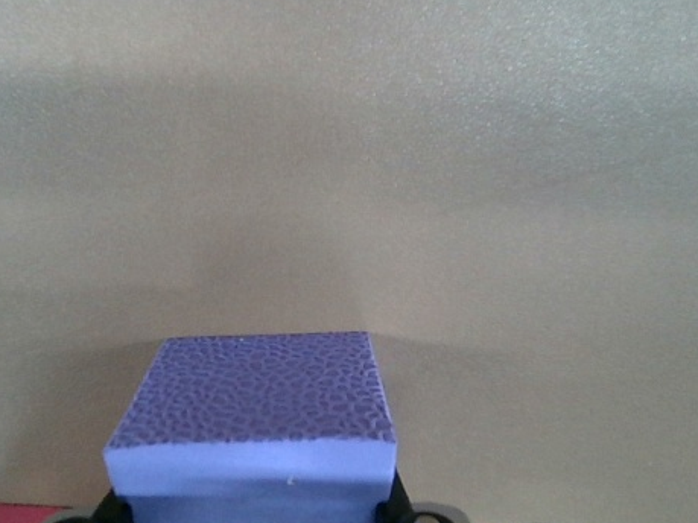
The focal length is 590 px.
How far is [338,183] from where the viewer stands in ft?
0.531

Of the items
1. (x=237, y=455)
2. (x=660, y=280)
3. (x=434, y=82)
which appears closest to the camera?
(x=237, y=455)

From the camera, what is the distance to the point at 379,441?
0.117 m

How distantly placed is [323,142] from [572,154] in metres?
0.068

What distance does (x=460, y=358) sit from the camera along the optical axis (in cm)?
18.0

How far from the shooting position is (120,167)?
0.511ft

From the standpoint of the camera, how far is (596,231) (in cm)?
17.2

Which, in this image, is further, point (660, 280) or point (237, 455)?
point (660, 280)

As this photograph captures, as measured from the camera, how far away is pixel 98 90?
15.0 centimetres

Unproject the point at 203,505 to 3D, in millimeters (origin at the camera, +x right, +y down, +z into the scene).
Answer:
(-30, 50, 118)

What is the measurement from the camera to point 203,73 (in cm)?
15.1

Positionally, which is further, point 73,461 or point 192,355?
point 73,461

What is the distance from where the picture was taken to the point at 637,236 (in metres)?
0.174

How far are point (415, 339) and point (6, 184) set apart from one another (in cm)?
12.5

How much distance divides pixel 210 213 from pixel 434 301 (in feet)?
0.227

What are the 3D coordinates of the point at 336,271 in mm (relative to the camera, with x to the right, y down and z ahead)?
(-4, 3, 169)

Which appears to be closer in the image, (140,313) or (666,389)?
(140,313)

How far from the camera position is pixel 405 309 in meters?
0.174

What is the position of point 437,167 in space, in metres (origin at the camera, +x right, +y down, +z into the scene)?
(0.024, -0.026, 0.163)

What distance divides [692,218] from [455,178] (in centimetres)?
6.9

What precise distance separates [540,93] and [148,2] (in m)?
0.105

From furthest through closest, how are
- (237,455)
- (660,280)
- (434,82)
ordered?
(660,280) > (434,82) > (237,455)

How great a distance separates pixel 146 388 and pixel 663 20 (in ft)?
0.526
